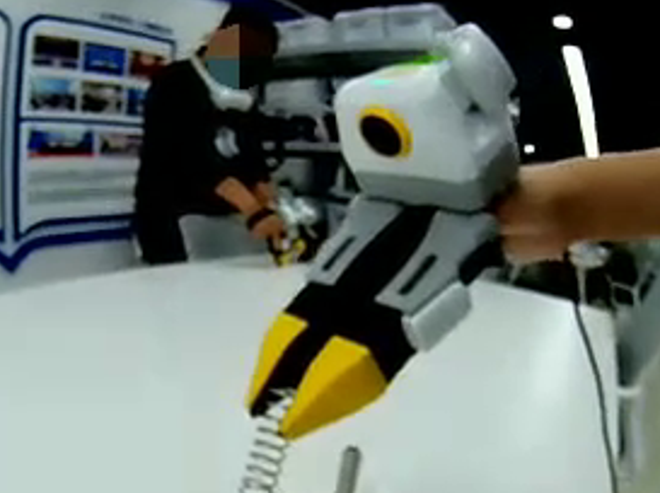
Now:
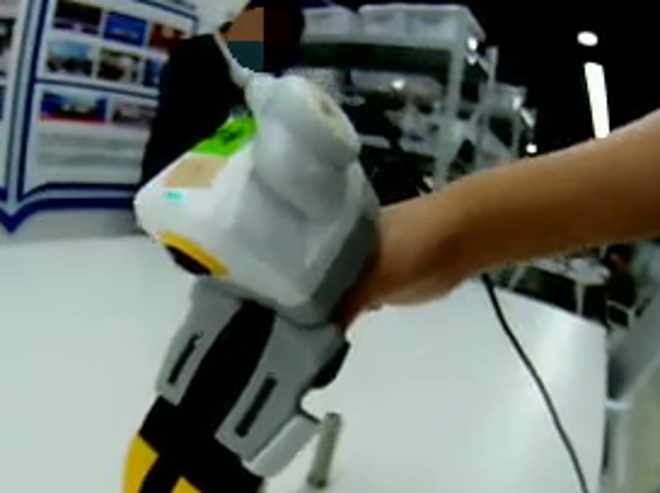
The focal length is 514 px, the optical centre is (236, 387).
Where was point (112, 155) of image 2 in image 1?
[103, 187]
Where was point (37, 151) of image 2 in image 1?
[29, 189]
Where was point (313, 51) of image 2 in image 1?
[289, 64]
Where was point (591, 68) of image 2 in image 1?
[568, 51]
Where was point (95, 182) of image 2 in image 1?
[90, 215]
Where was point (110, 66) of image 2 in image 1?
[92, 98]
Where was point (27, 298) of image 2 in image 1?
[37, 345]
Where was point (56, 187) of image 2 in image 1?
[52, 223]
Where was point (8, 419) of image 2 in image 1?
[33, 474]
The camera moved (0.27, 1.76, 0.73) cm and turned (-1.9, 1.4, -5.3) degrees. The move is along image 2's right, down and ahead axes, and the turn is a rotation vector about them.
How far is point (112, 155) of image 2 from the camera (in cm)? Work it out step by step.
Same point in image 1: (103, 187)
Lens distortion: too large to triangulate
Depth by eye ≈ 240.8 cm
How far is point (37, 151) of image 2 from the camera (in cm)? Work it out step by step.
Same point in image 1: (29, 189)
Lens distortion: too large to triangulate
Depth by eye ≈ 208.7 cm
